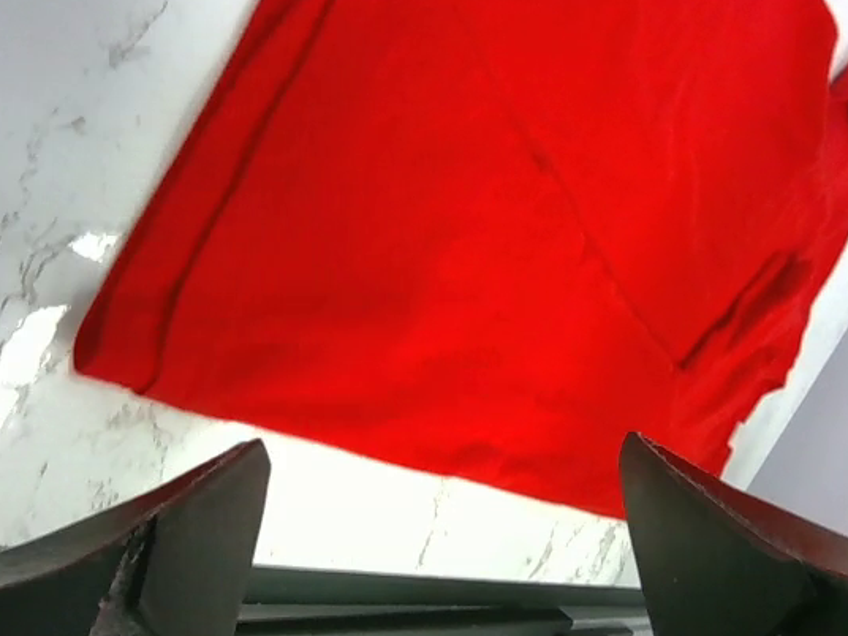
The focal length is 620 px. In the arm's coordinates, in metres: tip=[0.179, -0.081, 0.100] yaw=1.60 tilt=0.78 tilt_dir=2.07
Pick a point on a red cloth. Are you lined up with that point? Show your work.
Red cloth: at (467, 233)
Where the gripper would land if lowered vertically: (264, 323)
Gap right in the picture ≈ 0.090 m
Gap up in the picture ≈ 0.010 m
Picture right, in the arm's axes = (cos(yaw), sin(yaw)) = (cos(1.60), sin(1.60)) = (-0.029, 1.000)
Picture up, in the arm's axes = (-sin(yaw), cos(yaw)) = (-1.000, -0.029)
Move = gap right × picture right + gap up × picture up = 0.090 × (-0.029, 1.000) + 0.010 × (-1.000, -0.029) = (-0.013, 0.090) m
Target = tip + move = (0.179, -0.081) + (-0.013, 0.090) = (0.166, 0.009) m
Distance to move = √((-0.013)² + 0.090²) = 0.091 m
Lined up (within 0.02 m)? 0.091 ≥ 0.02, so no
